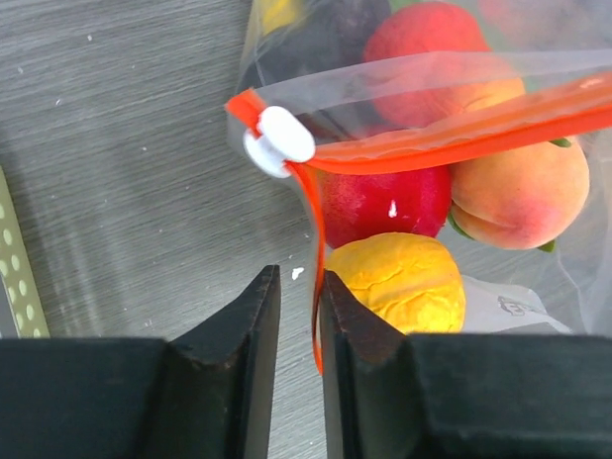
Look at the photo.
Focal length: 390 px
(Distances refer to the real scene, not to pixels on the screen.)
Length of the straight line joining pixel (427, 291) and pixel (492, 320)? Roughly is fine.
That's roughly 58 mm.
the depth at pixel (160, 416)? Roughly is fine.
Its depth is about 32 mm.
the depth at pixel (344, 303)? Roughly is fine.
The depth is 106 mm.
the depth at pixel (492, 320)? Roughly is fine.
184 mm, roughly.
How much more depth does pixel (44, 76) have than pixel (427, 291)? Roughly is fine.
Pixel (44, 76) is farther by 77 mm.
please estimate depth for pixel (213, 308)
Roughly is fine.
268 mm or so.
